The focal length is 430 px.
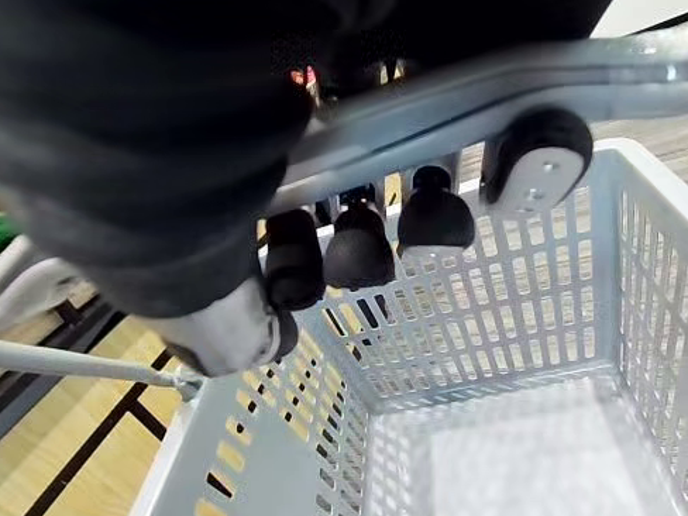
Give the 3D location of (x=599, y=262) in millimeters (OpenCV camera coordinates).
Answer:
(177, 3, 292)

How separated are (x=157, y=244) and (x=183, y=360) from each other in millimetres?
42

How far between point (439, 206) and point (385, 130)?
1.77 inches

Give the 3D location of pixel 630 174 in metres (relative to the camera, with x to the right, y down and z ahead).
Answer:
(0.161, -0.047, 0.236)

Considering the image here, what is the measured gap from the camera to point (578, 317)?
1.072 ft

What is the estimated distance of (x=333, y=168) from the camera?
7.9cm

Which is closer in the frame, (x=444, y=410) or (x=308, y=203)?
(x=308, y=203)

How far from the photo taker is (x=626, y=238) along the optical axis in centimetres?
26.1

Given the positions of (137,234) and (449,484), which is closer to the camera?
(137,234)

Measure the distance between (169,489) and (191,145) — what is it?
20.5 cm

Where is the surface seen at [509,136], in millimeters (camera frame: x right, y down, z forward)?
(30, -22, 77)

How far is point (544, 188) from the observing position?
8.2 cm

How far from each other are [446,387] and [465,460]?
61mm

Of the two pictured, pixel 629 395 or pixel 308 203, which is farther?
pixel 629 395

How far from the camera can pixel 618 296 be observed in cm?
30.4

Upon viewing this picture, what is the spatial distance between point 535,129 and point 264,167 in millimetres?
47

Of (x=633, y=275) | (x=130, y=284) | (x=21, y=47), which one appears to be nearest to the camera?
(x=21, y=47)

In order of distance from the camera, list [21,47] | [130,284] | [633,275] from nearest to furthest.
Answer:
[21,47] → [130,284] → [633,275]

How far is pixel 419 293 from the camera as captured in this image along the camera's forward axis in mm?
335

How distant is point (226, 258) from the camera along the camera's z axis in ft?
0.230

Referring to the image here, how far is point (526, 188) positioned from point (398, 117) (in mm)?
30

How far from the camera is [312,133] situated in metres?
0.077

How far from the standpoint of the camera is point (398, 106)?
7.3 cm
